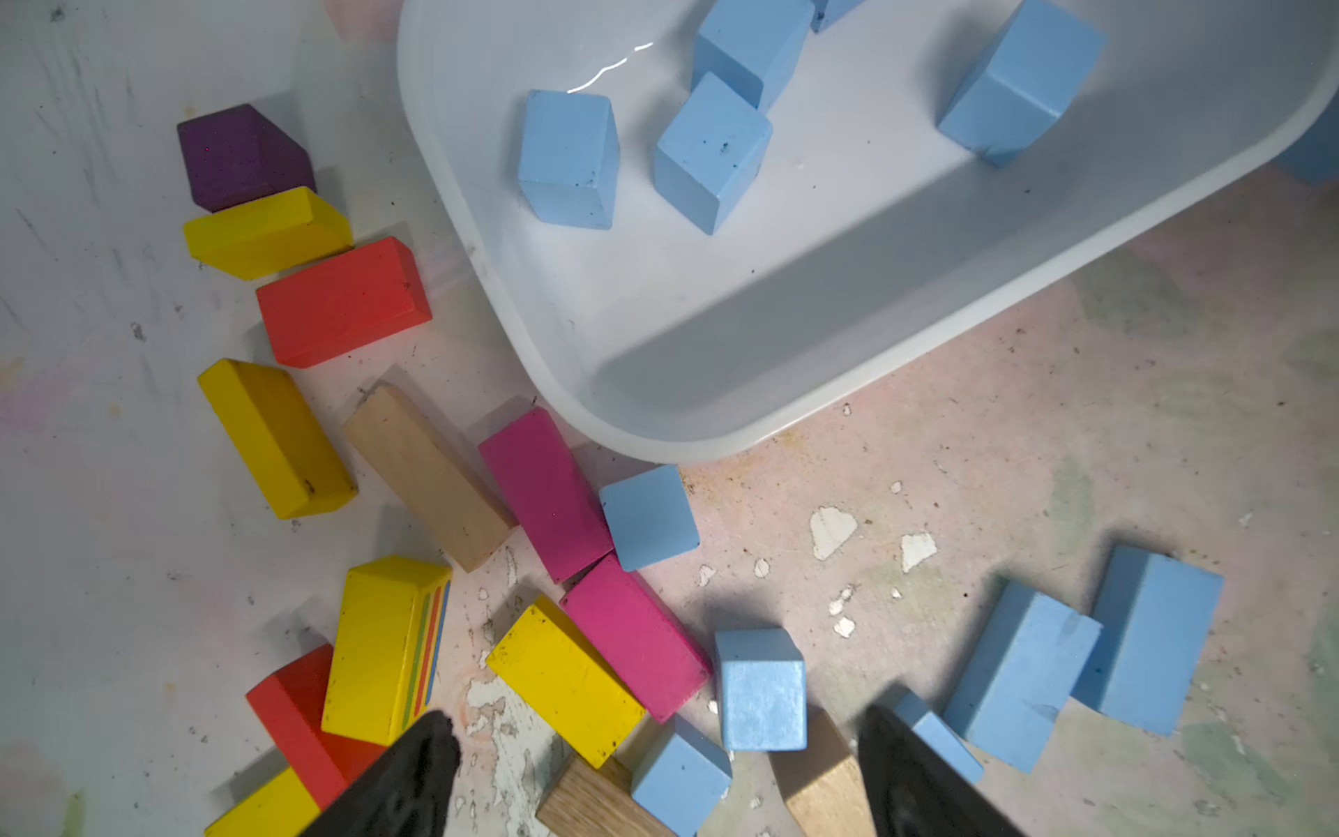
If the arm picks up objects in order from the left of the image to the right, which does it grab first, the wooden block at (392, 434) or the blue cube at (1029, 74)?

the wooden block

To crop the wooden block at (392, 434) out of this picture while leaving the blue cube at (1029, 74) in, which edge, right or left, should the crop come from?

left

